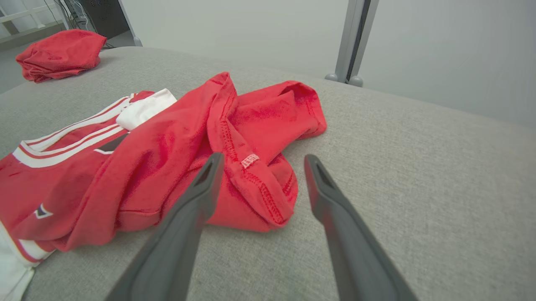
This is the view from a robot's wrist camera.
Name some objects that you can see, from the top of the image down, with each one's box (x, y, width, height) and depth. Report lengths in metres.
- folded red cloth: [16, 29, 90, 54], 0.375 m
- red jacket: [0, 73, 326, 178], 0.120 m

